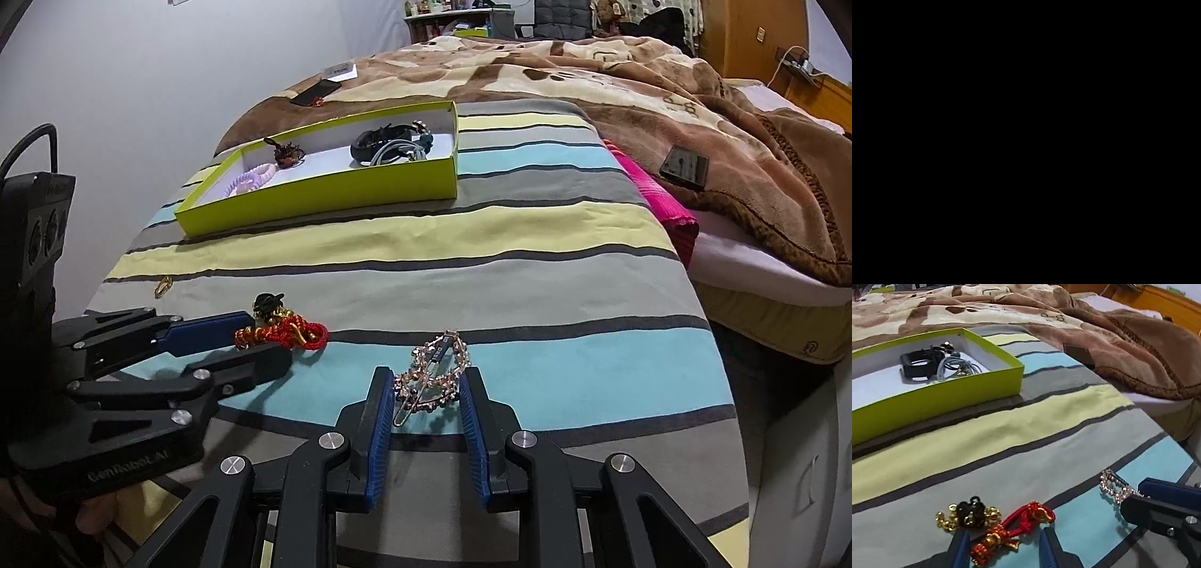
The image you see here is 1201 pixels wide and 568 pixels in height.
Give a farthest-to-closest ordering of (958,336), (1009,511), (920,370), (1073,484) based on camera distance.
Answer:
1. (958,336)
2. (920,370)
3. (1073,484)
4. (1009,511)

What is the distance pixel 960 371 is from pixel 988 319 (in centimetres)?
54.3

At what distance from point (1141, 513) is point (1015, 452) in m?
0.099

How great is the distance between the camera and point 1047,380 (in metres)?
0.268

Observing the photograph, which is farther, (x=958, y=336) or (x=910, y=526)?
(x=958, y=336)

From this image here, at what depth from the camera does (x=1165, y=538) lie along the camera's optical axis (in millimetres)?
132

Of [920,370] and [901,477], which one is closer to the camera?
[901,477]

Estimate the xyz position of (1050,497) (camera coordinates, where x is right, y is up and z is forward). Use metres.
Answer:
(0.016, -0.046, 0.146)

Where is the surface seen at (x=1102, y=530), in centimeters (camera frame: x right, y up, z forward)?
(5.0, -6.4, 13.1)

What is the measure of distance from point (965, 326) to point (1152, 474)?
0.623 m

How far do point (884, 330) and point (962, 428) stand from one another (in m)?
0.630

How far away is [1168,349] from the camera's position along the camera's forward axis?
679mm

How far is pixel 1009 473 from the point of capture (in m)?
0.155

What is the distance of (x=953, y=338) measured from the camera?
30.3cm

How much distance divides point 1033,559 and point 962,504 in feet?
0.163

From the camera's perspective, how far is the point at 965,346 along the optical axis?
0.306 m

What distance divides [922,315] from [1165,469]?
0.842 m

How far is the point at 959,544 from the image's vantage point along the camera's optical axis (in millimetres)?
90

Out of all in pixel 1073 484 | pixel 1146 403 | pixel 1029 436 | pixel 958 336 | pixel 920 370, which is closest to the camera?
pixel 1073 484

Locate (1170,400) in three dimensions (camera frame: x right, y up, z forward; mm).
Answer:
(427, 96, 592)

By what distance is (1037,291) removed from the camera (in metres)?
1.151

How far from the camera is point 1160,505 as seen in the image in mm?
112

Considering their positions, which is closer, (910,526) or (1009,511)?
(910,526)
